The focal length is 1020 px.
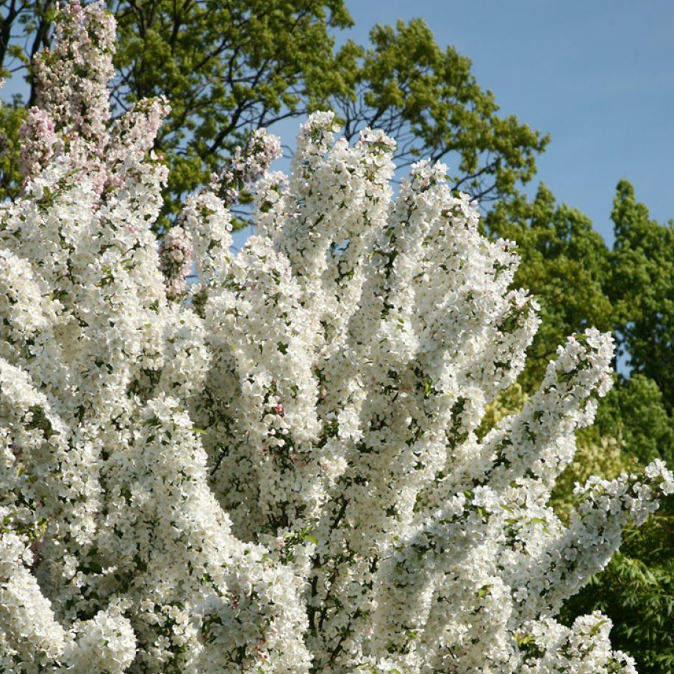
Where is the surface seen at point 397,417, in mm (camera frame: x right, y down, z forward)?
(555, 745, 9396)

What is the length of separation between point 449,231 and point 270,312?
228cm

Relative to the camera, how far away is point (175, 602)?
361 inches

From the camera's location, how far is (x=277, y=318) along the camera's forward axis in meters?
9.51

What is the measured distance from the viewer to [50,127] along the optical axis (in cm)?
1714

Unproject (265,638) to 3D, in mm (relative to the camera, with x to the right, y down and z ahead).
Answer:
(-524, 2215, 7462)

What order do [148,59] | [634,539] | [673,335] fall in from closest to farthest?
[634,539]
[148,59]
[673,335]

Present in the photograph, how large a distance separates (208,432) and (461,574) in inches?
120

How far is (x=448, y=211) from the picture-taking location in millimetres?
10567

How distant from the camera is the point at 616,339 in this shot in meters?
44.8

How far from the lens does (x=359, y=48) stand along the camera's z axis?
36.2 meters

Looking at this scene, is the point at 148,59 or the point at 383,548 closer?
the point at 383,548

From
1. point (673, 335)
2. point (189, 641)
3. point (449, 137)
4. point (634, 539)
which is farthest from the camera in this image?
point (673, 335)

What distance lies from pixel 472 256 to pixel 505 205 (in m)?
26.8

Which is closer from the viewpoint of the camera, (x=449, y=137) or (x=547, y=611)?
(x=547, y=611)

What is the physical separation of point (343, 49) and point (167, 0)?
291 inches

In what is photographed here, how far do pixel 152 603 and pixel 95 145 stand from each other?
10068 millimetres

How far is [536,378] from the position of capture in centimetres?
3119

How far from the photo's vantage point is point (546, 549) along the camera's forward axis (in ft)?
31.5

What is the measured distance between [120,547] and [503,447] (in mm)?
3636

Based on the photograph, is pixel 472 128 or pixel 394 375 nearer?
pixel 394 375

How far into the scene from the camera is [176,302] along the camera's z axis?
13646 mm

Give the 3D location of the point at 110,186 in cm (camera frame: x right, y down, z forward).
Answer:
(-357, -238, 1610)
